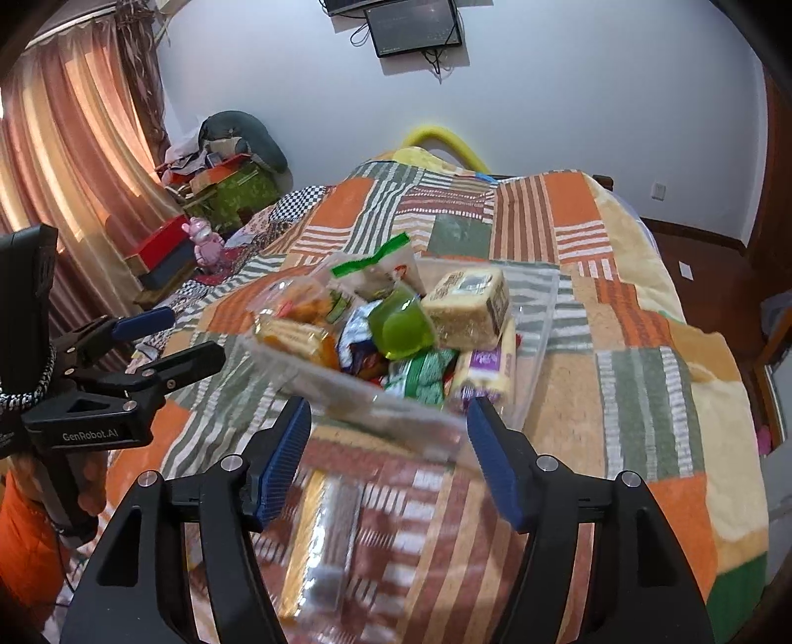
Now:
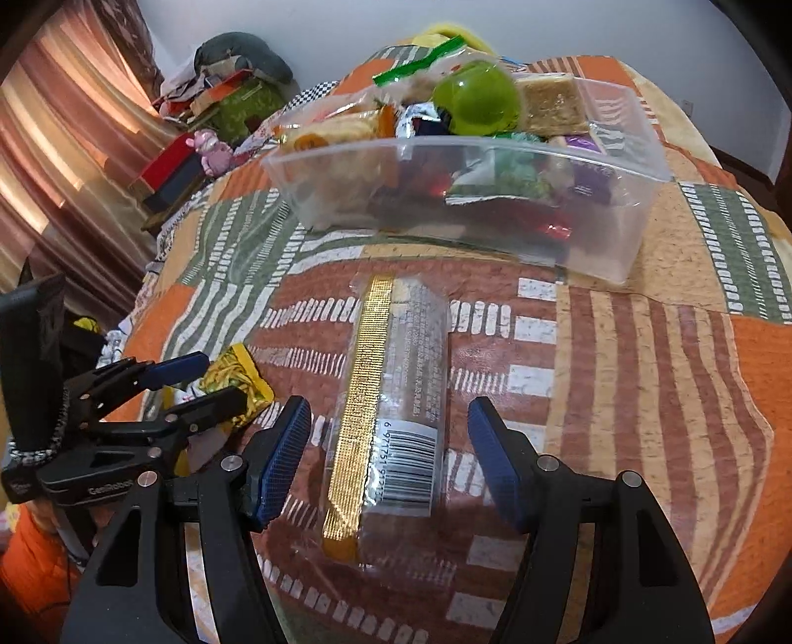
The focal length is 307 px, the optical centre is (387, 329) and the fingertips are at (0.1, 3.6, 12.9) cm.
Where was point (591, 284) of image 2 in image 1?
[473, 474]
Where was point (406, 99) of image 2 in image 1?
[357, 290]
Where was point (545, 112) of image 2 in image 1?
[458, 333]
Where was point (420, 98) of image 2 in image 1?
[369, 291]
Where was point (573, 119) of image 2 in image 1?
[481, 339]
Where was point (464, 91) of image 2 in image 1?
[388, 327]
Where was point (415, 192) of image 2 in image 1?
[350, 398]
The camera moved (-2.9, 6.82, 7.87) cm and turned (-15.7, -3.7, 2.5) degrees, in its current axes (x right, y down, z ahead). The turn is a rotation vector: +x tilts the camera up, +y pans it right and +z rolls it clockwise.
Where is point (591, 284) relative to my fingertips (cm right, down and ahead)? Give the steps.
In image 1: (473, 474)
Lens distortion: too large to triangulate
Estimated depth ≈ 13.3 cm
Right of the camera ≈ 10.7 cm
Down from the camera ≈ -2.4 cm
Offset = (right, down, depth) - fingertips = (10.7, -2.4, 13.3) - (0.1, 3.6, 12.9) = (10.6, -6.0, 0.4) cm
Between the fingers? no
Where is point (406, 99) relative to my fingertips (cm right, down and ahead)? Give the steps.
In image 1: (357, 290)
Lens distortion: too large to triangulate
Estimated depth ≈ 19.1 cm
Right of the camera ≈ 1.5 cm
Down from the camera ≈ -18.1 cm
Offset = (right, down, depth) - fingertips = (1.5, -18.1, 19.1) - (0.1, 3.6, 12.9) = (1.4, -21.7, 6.2) cm
Between the fingers? no
